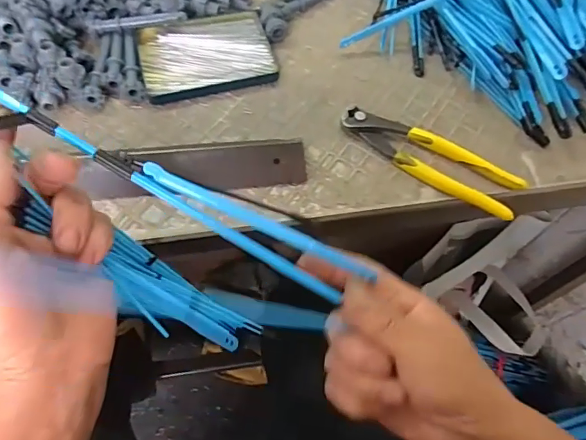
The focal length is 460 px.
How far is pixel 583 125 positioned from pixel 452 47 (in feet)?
0.47

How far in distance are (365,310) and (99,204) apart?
0.814 feet

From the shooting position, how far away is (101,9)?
45.6cm

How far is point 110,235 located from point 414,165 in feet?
0.84

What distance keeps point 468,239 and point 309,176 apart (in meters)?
0.47

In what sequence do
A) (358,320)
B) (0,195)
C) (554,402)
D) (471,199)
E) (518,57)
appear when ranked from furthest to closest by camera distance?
(554,402)
(518,57)
(471,199)
(358,320)
(0,195)

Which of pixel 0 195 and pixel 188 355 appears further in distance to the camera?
pixel 188 355

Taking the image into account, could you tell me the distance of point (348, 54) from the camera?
47.3 cm

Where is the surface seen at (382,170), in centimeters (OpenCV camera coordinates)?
(7.9, -4.4, 40.3)

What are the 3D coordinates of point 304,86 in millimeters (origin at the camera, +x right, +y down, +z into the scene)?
(12, -131, 446)

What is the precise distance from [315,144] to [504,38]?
209mm

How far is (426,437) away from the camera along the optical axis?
258 mm

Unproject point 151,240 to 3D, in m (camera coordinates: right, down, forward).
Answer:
(-0.115, 0.016, 0.370)

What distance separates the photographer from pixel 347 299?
25.0cm

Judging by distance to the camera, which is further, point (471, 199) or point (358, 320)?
point (471, 199)

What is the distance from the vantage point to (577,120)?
418mm

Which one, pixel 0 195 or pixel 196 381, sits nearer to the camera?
pixel 0 195

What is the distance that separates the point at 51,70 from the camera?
0.42 meters

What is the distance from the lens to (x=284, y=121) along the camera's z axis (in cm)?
42.7

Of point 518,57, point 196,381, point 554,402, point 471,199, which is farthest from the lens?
point 196,381

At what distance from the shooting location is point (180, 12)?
450 mm

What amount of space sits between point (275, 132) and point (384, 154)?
10.2 cm

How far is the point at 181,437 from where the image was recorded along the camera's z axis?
1.00 m
